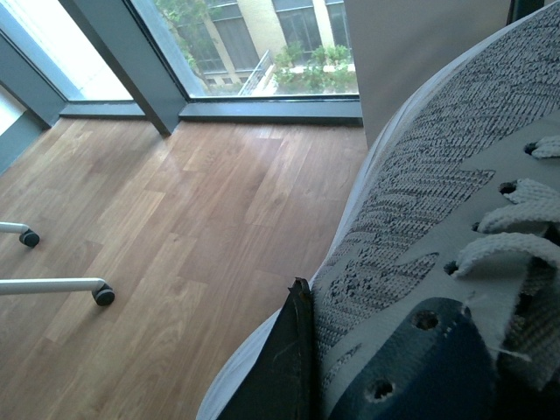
Input: Is the distance from the camera to the dark caster at (x=103, y=297) smaller than the distance from the camera to the spot at pixel (x=313, y=325)? Write 1 for yes and 0 for no.
Output: 0
Input: What's the camera depth reading for the spot at pixel (x=243, y=255) (mm)? Leave out the unit.
Output: 910
Input: the spot at pixel (x=474, y=100) or the spot at pixel (x=308, y=353) nearer to camera
Output: spot at pixel (x=308, y=353)
Input: Quick one: depth of the spot at pixel (x=49, y=267) (mm)? Leave out the unit.
Output: 1126
